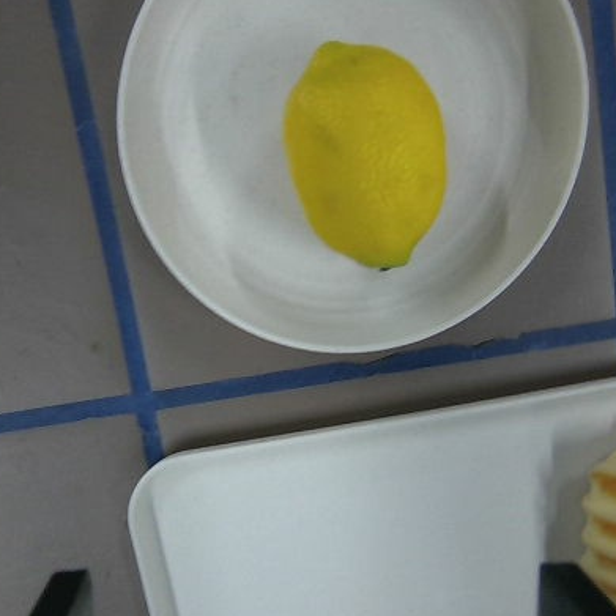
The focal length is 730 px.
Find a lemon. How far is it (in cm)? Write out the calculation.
Pixel: (364, 122)
Edge pixels: (365, 46), (365, 263)
Size in the image = 263 - 46 = 217 px
True size ≈ 8.5 cm
Depth = focal length × true size / size in the image = 730 × 8.5 / 217 = 28.6 cm
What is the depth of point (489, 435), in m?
0.36
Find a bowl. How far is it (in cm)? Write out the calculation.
Pixel: (233, 19)
Edge pixels: (118, 147), (582, 147)
Size in the image = 582 - 118 = 464 px
True size ≈ 19.6 cm
Depth = focal length × true size / size in the image = 730 × 19.6 / 464 = 30.8 cm
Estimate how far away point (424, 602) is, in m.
0.38
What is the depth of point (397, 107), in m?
0.28
